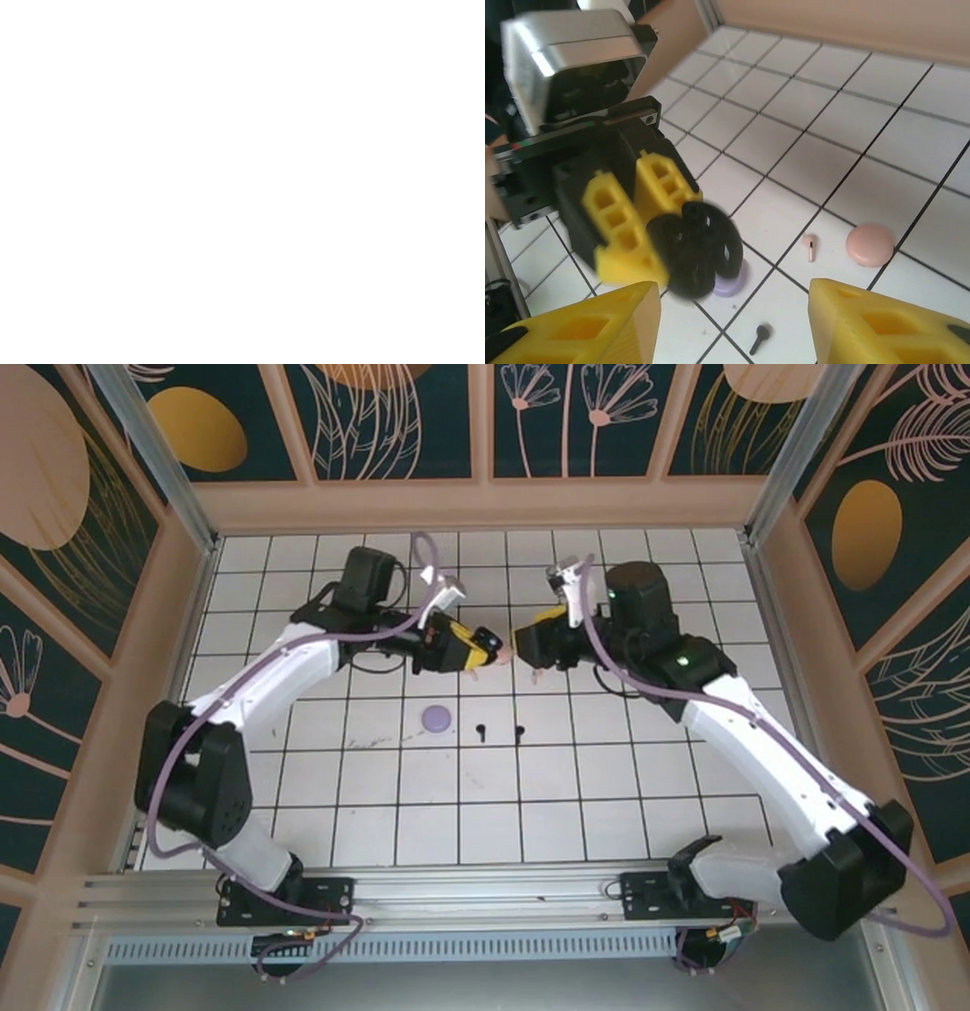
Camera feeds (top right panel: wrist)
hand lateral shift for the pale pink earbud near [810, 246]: 4 in to the right.
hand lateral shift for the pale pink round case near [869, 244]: 6 in to the right.
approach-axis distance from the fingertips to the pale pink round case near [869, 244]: 8 in.
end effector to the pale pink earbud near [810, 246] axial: 9 in.
